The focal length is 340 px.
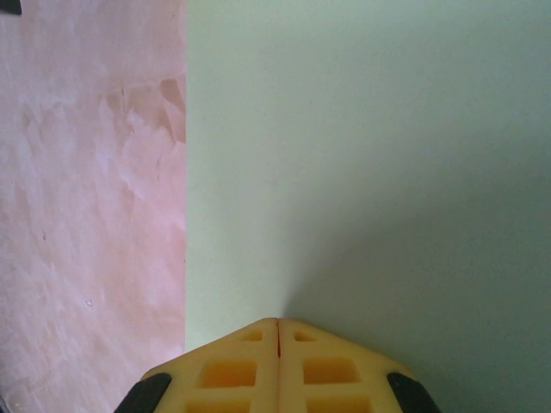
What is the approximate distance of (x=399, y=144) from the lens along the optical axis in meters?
0.069

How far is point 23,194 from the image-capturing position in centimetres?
20.9

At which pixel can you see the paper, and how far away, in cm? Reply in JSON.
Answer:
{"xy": [370, 155], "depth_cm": 7.2}

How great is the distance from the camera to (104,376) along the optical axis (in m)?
0.172

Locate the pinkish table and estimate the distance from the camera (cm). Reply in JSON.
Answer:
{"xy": [86, 172], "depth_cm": 15.4}

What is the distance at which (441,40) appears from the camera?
62 millimetres

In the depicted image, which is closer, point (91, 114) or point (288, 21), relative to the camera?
point (288, 21)

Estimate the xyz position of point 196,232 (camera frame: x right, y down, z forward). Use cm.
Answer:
(-2.6, 0.7, 11.2)

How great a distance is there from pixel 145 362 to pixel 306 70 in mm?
134

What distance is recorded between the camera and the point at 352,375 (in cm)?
6.8

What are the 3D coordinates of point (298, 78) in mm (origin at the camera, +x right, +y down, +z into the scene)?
(5, -32, 81)

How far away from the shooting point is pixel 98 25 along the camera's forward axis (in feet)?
0.433

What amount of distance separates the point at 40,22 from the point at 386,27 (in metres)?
0.175

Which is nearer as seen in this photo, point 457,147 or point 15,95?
point 457,147

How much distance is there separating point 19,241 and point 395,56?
0.847 ft

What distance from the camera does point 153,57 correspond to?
114 millimetres

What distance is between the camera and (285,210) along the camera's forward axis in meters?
0.088

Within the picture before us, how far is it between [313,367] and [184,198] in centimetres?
6.8

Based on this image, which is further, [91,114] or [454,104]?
[91,114]
